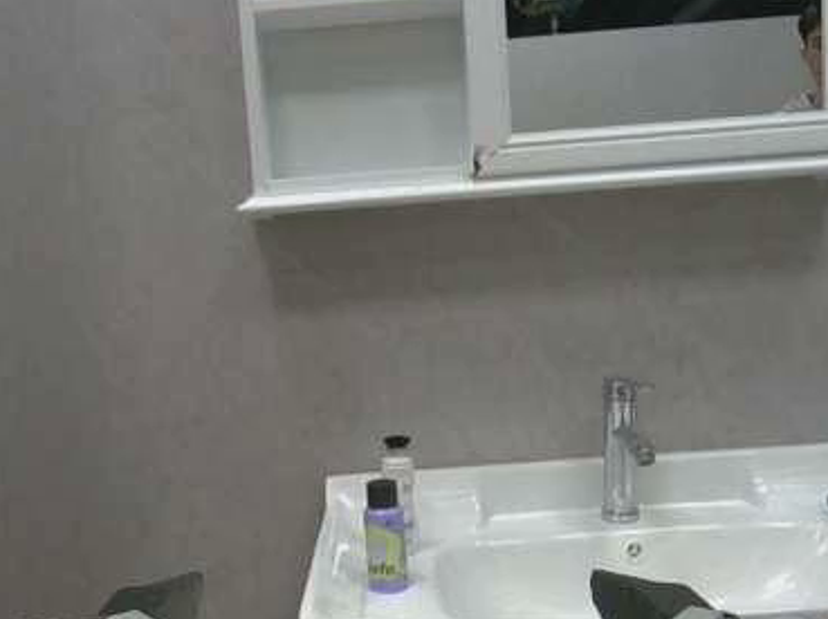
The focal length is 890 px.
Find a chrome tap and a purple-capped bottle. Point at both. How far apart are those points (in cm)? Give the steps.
Chrome tap: at (627, 445), depth ≈ 114.5 cm
Purple-capped bottle: at (387, 566), depth ≈ 96.5 cm
Difference across the image ≈ 34.0 cm
Depth difference = 114.5 − 96.5 = 18.0 cm
Straight-line distance = √(difference across the image² + depth difference²) = √(34.0² + 18.0²) = 38.5 cm
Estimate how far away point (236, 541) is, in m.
1.264
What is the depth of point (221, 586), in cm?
127.3
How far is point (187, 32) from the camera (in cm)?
116.8
